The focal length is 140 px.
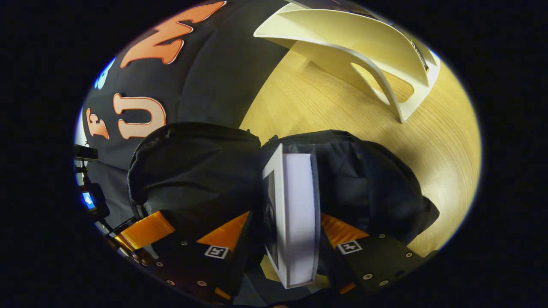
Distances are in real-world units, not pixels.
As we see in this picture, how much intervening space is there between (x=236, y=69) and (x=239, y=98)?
6.34 inches

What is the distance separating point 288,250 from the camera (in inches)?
2.95

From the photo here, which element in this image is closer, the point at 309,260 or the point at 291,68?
the point at 309,260

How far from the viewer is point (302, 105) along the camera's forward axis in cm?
29.4

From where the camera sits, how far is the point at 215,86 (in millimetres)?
429

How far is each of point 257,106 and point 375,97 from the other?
1.485 ft

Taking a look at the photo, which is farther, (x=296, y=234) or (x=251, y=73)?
(x=251, y=73)

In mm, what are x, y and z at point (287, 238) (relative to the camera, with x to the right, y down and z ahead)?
(8, 62, 79)

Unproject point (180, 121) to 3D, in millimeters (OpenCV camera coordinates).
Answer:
(-428, -189, 493)

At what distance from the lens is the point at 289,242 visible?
0.077 meters

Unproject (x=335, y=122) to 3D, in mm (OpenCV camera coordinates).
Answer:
(104, -71, 216)

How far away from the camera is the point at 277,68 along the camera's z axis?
0.439m

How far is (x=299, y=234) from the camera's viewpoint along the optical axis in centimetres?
8.1

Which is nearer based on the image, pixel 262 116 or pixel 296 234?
pixel 296 234

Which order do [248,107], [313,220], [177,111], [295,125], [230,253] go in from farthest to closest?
[248,107] → [177,111] → [295,125] → [313,220] → [230,253]

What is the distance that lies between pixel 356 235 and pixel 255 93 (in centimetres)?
62.3

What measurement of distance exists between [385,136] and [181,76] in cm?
59.5

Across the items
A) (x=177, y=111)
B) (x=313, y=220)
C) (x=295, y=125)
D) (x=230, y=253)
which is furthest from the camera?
(x=177, y=111)

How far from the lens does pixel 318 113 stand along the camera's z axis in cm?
25.0

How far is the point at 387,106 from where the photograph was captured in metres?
0.132

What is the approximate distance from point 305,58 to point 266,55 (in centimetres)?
18.1

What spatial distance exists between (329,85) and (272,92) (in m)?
0.253

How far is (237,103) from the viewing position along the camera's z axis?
0.556 metres
